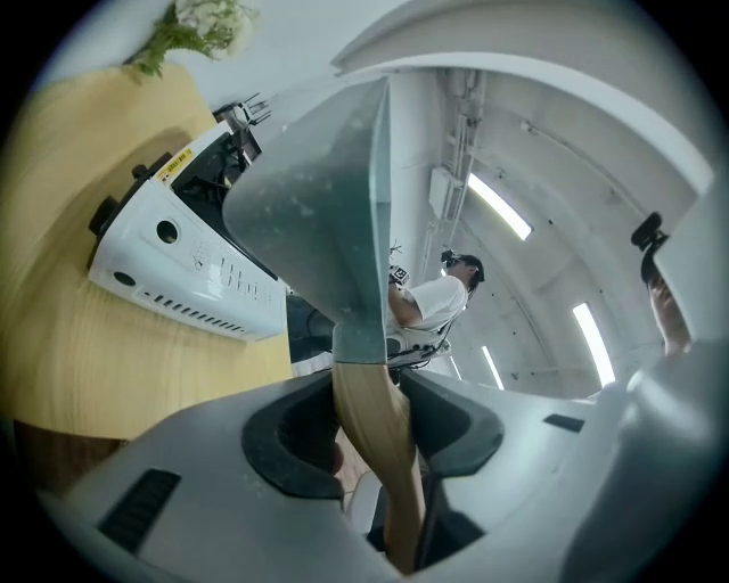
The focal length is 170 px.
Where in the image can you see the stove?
(183, 256)

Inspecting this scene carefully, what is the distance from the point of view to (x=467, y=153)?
203.5 cm

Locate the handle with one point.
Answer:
(370, 421)

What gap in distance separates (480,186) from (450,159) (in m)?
1.271

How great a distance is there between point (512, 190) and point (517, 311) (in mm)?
2274

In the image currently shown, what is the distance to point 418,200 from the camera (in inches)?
136.50

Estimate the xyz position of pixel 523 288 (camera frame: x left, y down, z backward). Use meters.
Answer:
(-2.703, -0.018, -2.362)

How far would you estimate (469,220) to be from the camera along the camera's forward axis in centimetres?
315.0

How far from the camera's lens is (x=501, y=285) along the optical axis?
301.1 centimetres

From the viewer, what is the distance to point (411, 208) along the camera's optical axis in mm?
3618

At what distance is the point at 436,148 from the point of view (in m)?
2.471

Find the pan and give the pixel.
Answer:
(319, 205)

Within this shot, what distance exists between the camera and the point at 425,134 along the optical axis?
2.235 m

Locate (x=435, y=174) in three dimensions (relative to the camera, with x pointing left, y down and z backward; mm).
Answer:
(-1290, -2143, -2731)

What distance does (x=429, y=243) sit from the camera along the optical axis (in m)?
4.066
